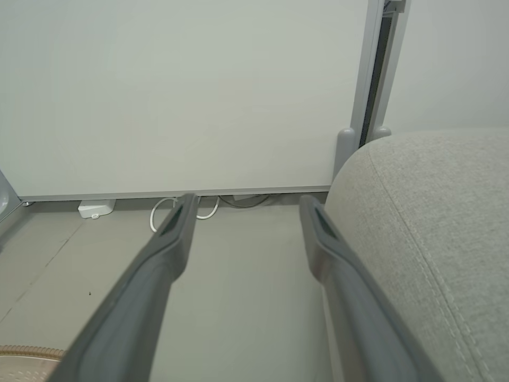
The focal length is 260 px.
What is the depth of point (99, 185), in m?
0.727
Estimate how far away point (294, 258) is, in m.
0.614
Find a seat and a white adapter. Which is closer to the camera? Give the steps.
Seat: at (485, 222), depth: about 18.5 cm
White adapter: at (95, 208), depth: about 77.7 cm
Comparison: 18.5 < 77.7
Closer to the camera: seat
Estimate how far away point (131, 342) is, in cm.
5.7
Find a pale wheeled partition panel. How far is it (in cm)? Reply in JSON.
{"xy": [151, 95], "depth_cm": 57.3}
